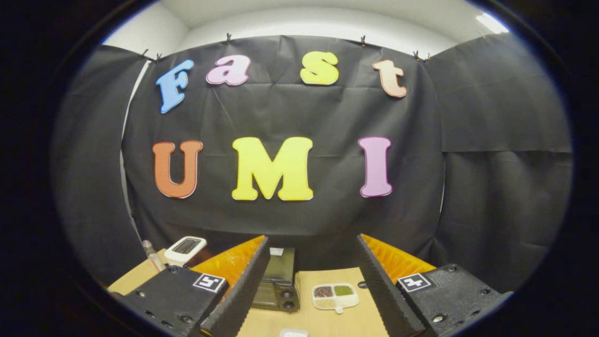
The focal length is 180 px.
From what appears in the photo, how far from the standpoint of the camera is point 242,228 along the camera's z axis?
0.700 m

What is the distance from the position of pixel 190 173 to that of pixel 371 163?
81.5 centimetres

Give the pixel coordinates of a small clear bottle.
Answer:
[152,255]

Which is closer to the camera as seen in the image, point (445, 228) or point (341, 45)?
point (445, 228)

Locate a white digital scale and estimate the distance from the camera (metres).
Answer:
(185, 248), 0.515 metres

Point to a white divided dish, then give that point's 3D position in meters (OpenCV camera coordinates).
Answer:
[335,296], at (0.110, 0.517, 0.444)

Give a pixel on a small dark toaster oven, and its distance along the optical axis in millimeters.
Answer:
(278, 282), 360 millimeters

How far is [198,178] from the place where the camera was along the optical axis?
70.5 centimetres

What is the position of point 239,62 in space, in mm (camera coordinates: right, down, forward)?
(-337, -646, 729)

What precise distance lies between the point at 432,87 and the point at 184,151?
138.2 cm

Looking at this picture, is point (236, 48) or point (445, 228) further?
point (236, 48)

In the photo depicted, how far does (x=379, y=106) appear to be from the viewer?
2.383 feet

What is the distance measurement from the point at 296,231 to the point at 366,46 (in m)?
1.210

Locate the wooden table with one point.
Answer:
[342,331]

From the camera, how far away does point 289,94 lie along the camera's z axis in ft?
2.437

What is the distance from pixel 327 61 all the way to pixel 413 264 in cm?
96.3

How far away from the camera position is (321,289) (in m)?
0.499

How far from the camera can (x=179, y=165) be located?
2.298ft

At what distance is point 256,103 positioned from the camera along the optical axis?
73.9 centimetres

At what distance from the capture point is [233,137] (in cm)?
73.0

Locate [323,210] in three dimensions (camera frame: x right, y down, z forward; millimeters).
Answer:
(99, 204, 716)
